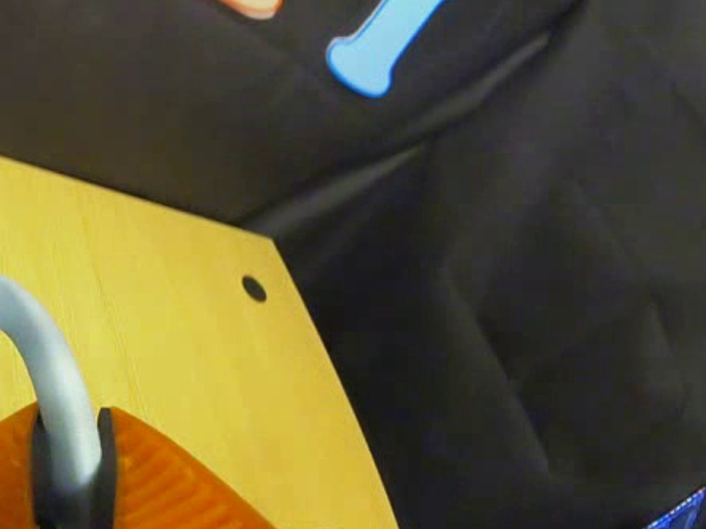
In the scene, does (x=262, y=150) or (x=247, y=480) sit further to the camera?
(x=262, y=150)

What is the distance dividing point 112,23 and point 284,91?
26.9cm

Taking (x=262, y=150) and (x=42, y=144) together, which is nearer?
(x=42, y=144)

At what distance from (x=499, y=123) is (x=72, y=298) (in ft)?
2.462

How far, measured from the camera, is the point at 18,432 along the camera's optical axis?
0.111 metres

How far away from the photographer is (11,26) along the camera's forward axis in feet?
1.240

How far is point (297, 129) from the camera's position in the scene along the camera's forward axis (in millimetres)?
744

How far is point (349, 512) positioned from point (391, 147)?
65.0cm

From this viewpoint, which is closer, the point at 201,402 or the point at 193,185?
the point at 201,402

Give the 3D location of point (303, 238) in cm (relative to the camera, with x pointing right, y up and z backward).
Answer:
(-9.6, 5.7, -98.1)

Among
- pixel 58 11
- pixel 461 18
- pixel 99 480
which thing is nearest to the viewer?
pixel 99 480

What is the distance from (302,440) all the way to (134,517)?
1.732ft

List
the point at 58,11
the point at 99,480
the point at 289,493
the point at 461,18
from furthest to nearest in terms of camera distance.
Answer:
the point at 461,18
the point at 289,493
the point at 58,11
the point at 99,480

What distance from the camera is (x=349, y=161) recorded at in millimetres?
877

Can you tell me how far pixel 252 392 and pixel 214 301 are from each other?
0.150 metres

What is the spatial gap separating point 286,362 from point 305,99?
1.347 ft

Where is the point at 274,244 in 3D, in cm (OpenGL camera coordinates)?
(-15.1, 4.4, -97.4)

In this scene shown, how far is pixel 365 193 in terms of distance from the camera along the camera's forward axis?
3.123 ft

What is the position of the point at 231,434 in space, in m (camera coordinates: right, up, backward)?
(-0.109, -0.201, -0.501)

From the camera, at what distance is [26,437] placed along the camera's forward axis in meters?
0.110

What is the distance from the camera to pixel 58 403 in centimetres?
11.5

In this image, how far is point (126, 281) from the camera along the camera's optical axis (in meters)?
0.524

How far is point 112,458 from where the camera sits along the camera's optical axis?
113 millimetres
